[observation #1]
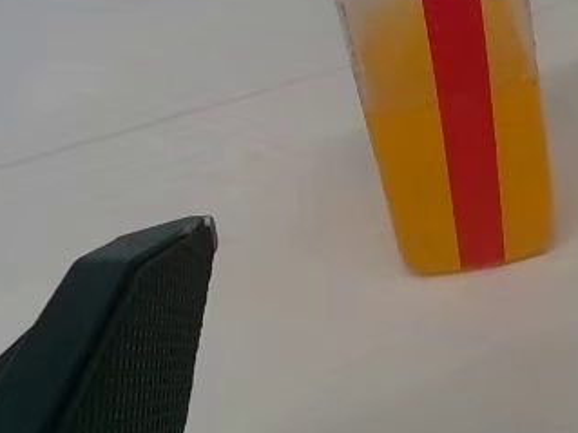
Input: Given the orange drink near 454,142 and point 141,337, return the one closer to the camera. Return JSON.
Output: {"answer": "point 141,337"}
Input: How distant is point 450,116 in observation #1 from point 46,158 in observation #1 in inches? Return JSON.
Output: {"answer_in": 8}
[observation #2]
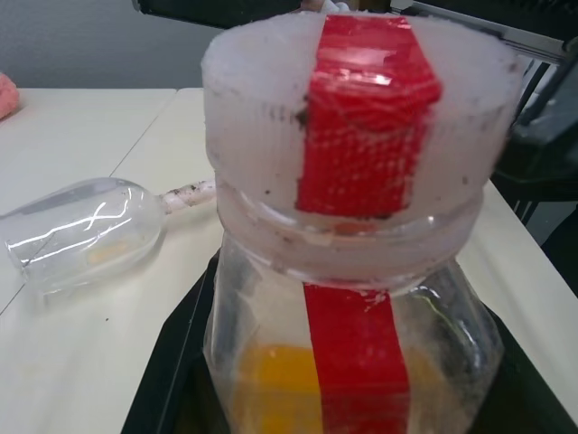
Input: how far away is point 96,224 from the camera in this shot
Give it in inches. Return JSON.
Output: {"answer_in": 9}
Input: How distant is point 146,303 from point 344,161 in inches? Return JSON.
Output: {"answer_in": 8}
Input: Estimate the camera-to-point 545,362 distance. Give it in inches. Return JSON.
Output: {"answer_in": 9}
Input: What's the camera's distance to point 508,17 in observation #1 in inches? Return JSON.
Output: {"answer_in": 6}
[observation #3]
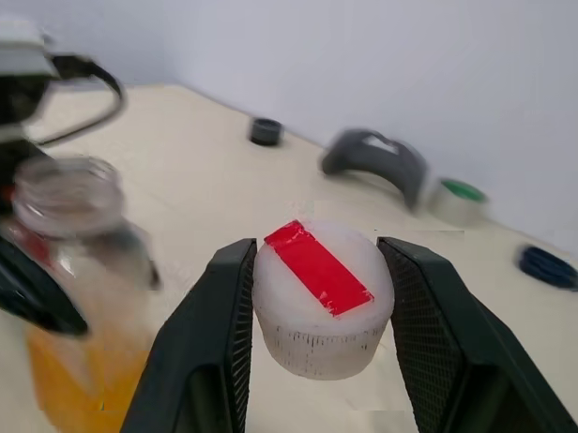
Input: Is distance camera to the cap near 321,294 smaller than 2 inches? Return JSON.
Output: {"answer": false}
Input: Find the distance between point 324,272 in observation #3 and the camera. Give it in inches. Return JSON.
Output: {"answer_in": 3}
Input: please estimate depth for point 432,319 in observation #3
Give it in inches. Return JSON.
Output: {"answer_in": 3}
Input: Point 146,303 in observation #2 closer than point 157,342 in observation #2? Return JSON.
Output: {"answer": false}
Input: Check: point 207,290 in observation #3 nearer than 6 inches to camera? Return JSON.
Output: {"answer": true}
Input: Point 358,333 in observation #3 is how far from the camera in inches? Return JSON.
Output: {"answer_in": 3}
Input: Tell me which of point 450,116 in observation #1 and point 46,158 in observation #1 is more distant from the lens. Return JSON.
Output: {"answer": "point 46,158 in observation #1"}
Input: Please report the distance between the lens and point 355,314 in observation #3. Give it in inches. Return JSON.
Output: {"answer_in": 3}
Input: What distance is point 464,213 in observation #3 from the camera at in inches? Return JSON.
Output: {"answer_in": 22}
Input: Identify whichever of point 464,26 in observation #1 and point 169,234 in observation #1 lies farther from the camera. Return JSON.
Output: {"answer": "point 464,26 in observation #1"}
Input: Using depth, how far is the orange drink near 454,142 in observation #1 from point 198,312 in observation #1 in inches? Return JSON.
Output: {"answer_in": 3}
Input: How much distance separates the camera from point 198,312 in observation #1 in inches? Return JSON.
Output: {"answer_in": 4}
